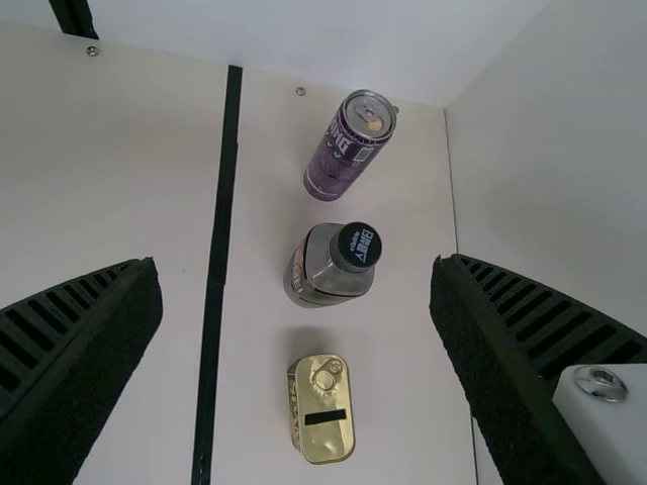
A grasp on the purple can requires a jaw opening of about 0.053 m.
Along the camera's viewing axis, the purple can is 0.369 m out.
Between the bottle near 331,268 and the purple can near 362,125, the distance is 0.138 m.
